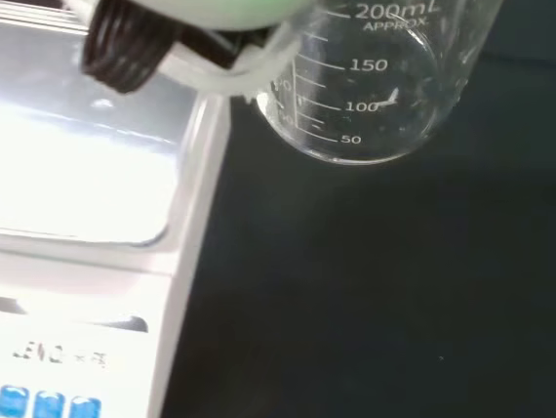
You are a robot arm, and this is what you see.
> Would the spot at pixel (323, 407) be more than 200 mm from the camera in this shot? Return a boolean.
true
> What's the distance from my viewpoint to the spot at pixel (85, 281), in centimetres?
Close to 27.9 cm.
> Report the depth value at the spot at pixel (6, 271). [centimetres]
It's about 28.0 cm away.
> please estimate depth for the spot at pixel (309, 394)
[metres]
The spot at pixel (309, 394) sits about 0.306 m away.
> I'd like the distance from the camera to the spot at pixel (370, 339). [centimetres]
The camera is 32.2 cm from the spot at pixel (370, 339).
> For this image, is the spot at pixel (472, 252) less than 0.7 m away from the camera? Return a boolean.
true
